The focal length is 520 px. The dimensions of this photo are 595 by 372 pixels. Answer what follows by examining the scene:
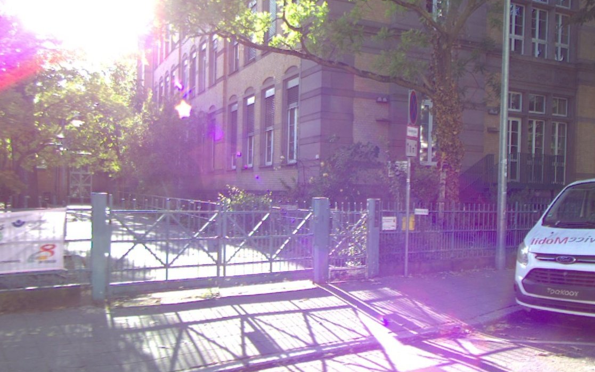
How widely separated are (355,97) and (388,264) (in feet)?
30.0

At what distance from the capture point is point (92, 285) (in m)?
6.42

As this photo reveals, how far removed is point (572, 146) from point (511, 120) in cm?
355

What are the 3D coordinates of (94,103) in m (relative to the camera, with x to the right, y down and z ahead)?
(-3.42, -1.34, 8.71)

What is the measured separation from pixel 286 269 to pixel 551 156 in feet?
58.1

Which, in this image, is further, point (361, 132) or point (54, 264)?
point (361, 132)

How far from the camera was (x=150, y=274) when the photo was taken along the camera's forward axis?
854 cm

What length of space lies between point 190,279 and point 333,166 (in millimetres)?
8147

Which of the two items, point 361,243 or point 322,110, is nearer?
point 361,243

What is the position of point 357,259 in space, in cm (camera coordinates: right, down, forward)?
(110, 129, 962)

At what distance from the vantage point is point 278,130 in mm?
20030

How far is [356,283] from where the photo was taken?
836 centimetres

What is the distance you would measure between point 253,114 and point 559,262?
1722cm

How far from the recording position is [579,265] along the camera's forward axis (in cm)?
612

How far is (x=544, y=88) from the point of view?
21688 mm

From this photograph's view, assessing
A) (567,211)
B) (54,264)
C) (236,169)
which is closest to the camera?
(54,264)

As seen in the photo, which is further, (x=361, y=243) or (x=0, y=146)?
(x=361, y=243)

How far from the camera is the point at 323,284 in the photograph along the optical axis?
823cm

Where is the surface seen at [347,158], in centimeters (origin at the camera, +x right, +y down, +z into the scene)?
(155, -82, 1660)

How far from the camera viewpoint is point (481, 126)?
19987 millimetres

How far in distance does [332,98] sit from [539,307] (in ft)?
37.3

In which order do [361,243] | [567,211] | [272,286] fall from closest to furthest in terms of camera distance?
[567,211], [272,286], [361,243]

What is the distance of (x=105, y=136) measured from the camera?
37.2 meters
